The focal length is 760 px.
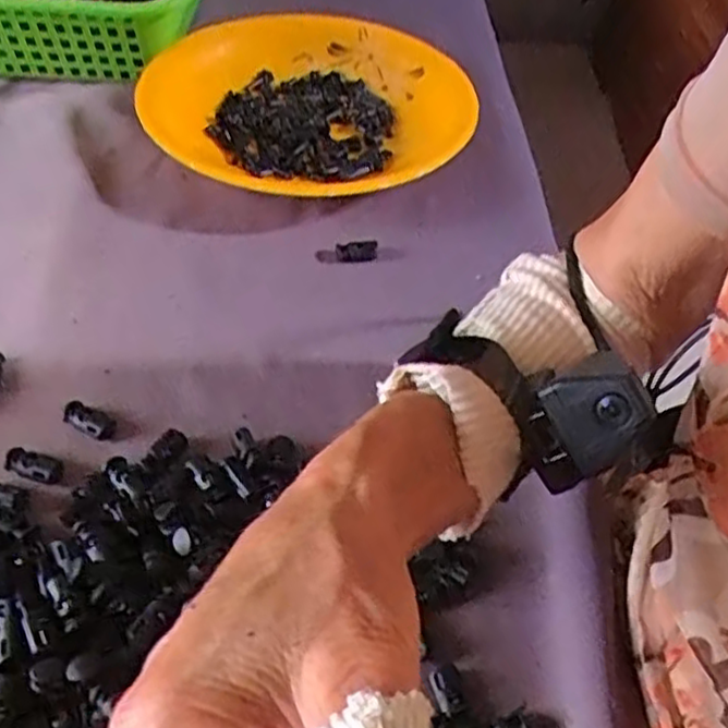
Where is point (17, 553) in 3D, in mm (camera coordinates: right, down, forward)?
(-156, 85, 342)

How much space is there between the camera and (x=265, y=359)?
1.443ft

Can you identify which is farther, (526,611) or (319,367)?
(319,367)

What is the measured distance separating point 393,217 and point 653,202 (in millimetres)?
261

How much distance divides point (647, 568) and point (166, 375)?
10.57 inches

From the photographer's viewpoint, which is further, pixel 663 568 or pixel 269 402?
pixel 269 402

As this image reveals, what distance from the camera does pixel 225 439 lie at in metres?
0.398

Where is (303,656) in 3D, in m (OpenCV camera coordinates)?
(-0.012, 0.060, 0.156)

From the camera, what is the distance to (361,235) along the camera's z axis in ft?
1.695

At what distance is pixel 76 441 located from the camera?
0.393 metres

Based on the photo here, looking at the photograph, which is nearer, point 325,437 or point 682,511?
point 682,511

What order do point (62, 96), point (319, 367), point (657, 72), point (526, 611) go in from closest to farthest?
point (526, 611) → point (319, 367) → point (62, 96) → point (657, 72)

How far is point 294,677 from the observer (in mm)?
154

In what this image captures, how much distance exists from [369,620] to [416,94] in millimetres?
538

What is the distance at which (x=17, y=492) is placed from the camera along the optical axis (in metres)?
0.366

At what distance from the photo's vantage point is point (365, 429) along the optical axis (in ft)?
0.723

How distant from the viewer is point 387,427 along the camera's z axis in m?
0.230

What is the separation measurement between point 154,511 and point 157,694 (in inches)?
8.23

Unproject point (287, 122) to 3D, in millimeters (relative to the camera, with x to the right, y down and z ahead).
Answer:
(-60, -188, 598)

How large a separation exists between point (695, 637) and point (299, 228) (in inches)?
13.76

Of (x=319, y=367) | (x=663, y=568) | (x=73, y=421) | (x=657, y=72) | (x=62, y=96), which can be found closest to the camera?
(x=663, y=568)

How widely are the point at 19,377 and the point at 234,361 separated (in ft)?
0.387

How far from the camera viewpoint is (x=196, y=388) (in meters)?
0.424
